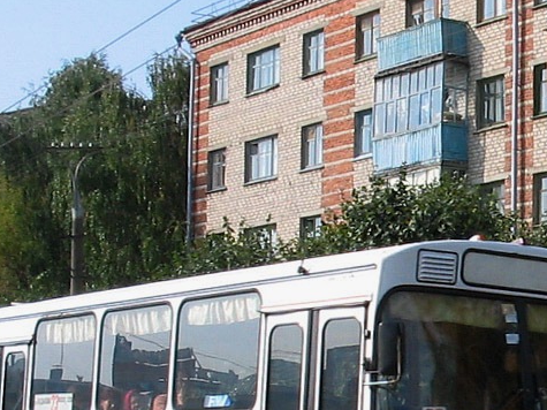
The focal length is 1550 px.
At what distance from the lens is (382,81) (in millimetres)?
42551

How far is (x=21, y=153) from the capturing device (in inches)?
2098

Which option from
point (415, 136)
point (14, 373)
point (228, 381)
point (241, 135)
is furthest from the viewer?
point (241, 135)

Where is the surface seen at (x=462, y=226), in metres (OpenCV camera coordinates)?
(3.86, 0.43, 31.52)

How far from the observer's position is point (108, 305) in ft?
44.6

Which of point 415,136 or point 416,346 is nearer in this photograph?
point 416,346

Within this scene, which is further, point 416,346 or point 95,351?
point 95,351

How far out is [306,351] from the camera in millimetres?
10744

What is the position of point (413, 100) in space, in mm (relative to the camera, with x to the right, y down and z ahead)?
(3747, -2782, 41304)

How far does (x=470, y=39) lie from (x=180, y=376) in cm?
2959

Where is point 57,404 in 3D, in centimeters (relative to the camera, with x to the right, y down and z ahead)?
(-197, 182, 1415)

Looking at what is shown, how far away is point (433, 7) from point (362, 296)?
3286 centimetres

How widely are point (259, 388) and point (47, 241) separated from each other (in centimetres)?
4186

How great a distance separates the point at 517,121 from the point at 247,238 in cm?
760

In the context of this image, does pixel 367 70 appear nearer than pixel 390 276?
No

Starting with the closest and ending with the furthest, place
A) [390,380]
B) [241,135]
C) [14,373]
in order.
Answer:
[390,380]
[14,373]
[241,135]

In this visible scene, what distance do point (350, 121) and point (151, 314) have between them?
32301 mm

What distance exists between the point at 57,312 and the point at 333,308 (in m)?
4.66

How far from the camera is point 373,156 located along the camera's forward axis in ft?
140

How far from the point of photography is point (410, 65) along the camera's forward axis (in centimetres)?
4139

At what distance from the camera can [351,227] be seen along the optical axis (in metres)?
32.3

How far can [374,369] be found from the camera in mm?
9874

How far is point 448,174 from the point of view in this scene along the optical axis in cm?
3325
